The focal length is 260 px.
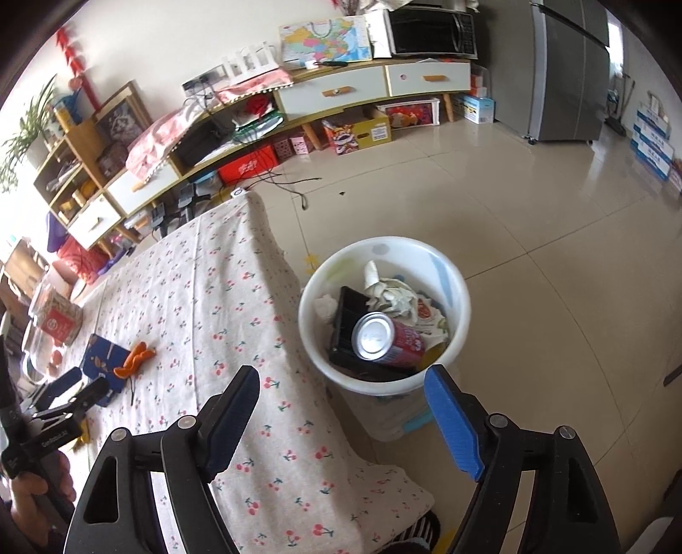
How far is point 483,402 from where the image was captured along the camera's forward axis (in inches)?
18.08

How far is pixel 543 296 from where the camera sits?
1.776 feet

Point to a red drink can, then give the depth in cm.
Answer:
(386, 339), 26.0 cm

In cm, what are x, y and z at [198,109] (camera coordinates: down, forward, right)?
(-79.7, 75.9, -60.2)

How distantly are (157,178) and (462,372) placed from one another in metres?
1.38

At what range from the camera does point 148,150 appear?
768 millimetres

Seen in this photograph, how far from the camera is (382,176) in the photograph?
2.986 ft

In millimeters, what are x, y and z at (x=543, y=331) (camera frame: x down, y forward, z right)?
(77, 497, 486)

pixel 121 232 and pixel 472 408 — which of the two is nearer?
pixel 472 408

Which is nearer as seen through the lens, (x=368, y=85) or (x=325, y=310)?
(x=325, y=310)

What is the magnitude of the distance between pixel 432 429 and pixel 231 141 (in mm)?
1274

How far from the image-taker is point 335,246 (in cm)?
76.1

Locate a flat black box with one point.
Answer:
(352, 313)

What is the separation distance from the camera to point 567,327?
482 mm

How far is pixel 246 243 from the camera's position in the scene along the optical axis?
369mm

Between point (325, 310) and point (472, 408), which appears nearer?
point (472, 408)

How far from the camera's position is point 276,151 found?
1.11 meters

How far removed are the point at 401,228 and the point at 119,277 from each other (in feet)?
2.49

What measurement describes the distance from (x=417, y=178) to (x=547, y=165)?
27.32 inches

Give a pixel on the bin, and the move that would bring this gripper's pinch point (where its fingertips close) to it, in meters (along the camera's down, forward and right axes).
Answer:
(458, 294), offset (-0.042, 0.131, 0.122)
